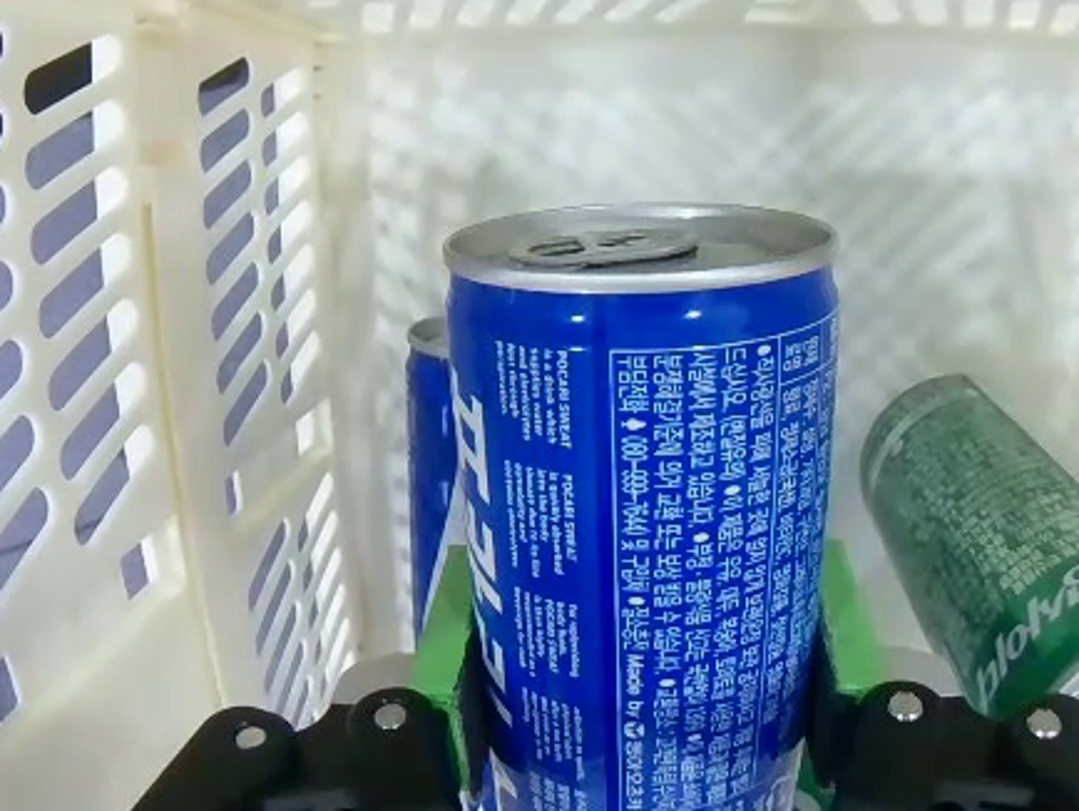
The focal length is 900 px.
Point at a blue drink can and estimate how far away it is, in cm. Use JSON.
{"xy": [645, 523], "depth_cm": 10.1}
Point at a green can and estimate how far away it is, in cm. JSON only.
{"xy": [1055, 575], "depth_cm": 12.8}
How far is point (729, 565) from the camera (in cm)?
10.3
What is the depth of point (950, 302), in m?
0.226
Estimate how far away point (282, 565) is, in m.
0.202
